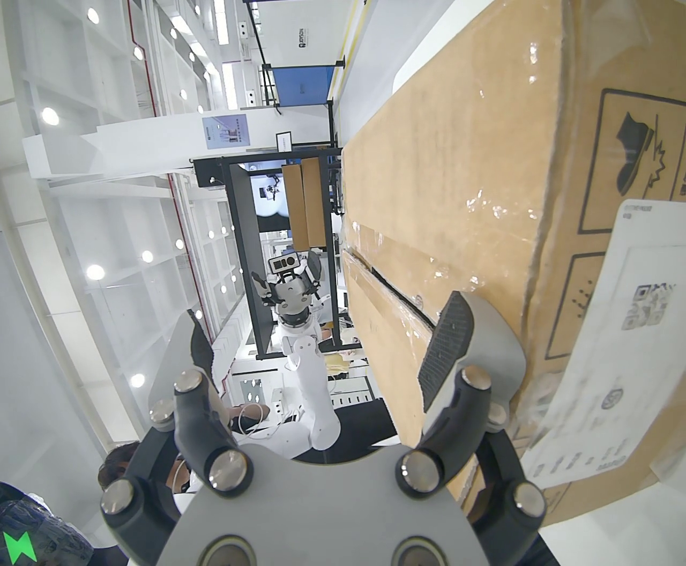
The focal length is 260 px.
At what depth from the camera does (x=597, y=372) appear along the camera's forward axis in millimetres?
78

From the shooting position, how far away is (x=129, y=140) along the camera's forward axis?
338.2 centimetres

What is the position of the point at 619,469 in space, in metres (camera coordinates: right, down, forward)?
(0.130, 0.082, 0.110)

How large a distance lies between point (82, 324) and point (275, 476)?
457.0 centimetres

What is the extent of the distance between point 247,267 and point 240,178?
1.112 ft

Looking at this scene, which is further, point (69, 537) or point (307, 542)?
point (69, 537)

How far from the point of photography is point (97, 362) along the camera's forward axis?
132.10 inches

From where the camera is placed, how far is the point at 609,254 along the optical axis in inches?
2.54

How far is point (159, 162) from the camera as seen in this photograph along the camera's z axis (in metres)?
3.535

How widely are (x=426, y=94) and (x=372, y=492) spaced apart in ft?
0.460

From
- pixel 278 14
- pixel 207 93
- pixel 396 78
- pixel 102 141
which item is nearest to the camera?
pixel 396 78

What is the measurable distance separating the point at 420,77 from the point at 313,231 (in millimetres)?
827

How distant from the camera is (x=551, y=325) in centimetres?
7.0

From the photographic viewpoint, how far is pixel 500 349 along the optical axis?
7.4 cm

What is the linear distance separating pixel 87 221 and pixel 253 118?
2.720 m

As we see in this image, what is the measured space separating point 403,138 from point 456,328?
0.104 metres

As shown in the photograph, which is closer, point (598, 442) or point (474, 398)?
point (474, 398)

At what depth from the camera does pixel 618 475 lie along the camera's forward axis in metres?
0.112

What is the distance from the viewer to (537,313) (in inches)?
2.74

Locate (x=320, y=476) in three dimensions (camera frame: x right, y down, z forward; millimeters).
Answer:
(-5, 44, 62)

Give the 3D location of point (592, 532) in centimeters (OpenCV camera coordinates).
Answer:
(23.2, 22.0, 21.3)

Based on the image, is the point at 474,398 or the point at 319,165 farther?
the point at 319,165

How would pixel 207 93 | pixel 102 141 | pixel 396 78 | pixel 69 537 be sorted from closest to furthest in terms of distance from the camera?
pixel 69 537 → pixel 396 78 → pixel 102 141 → pixel 207 93
